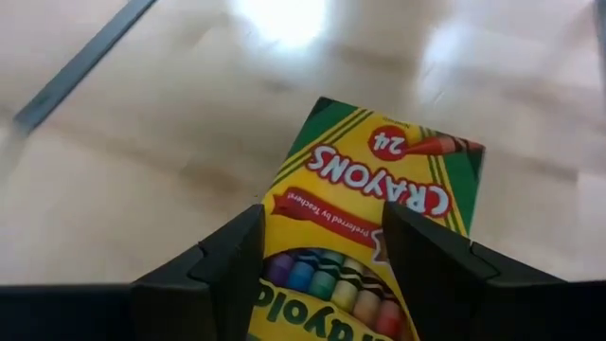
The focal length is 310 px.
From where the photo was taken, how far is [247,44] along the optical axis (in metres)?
0.17

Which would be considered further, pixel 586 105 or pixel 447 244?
pixel 586 105

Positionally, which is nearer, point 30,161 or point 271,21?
point 30,161

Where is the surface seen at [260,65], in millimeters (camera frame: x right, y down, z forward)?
(-21, -55, 161)

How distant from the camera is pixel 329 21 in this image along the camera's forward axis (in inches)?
6.81

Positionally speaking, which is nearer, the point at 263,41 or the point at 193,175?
the point at 193,175

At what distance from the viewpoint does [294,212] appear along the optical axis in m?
0.12

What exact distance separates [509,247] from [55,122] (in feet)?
0.69

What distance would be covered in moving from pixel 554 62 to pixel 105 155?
0.728 ft

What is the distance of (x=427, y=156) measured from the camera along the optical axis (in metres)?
0.12

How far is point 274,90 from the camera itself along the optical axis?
0.505 ft

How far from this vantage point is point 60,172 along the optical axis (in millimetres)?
140

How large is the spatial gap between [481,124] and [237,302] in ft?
0.42

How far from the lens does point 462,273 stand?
0.07 meters

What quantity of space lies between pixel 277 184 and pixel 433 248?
64 mm

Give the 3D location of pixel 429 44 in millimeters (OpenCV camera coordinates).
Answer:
(67, -66, 162)

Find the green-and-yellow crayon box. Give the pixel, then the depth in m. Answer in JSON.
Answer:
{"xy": [379, 190], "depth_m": 0.118}

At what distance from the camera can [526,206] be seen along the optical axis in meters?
0.12
